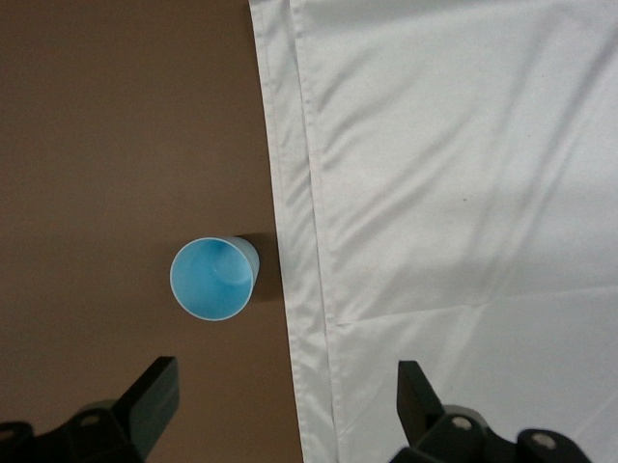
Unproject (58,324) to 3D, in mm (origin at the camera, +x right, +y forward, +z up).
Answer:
(-298, 436, -105)

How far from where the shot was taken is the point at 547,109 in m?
0.378

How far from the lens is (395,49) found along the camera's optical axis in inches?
14.89

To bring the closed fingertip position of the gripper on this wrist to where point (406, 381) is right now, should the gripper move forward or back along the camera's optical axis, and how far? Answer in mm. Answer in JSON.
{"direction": "back", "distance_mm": 30}

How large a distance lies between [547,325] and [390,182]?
23.4 cm

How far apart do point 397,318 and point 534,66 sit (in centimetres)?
29.6

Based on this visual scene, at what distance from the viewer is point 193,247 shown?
0.358 m

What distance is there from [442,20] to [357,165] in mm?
166

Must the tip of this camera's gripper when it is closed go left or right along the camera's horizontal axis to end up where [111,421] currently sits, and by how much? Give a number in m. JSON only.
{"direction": "left", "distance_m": 0.046}

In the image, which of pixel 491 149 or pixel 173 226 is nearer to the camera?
pixel 491 149

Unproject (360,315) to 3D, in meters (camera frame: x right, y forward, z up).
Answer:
(0.054, 0.416, -0.089)

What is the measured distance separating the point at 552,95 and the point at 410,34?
0.515ft

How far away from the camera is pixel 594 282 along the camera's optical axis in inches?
15.68

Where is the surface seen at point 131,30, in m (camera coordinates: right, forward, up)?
(-0.189, 0.389, 0.215)

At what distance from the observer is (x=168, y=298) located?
42.7 centimetres

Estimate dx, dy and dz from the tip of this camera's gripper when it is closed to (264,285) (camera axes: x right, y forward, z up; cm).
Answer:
(-4.3, 25.5, 0.6)

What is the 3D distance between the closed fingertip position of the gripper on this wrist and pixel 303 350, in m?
0.270

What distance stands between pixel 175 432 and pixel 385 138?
1.381 ft

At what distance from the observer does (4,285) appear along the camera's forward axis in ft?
1.419

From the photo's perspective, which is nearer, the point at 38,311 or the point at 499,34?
the point at 499,34

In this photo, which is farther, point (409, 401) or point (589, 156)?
point (589, 156)

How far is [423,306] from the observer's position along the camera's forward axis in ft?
1.349

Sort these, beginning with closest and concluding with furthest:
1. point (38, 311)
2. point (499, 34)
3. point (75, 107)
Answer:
point (499, 34)
point (75, 107)
point (38, 311)

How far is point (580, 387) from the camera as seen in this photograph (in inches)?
16.32

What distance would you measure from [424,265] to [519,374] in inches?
6.57

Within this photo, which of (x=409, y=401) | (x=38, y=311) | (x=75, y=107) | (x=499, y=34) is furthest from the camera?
(x=38, y=311)

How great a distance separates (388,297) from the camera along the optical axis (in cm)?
41.2
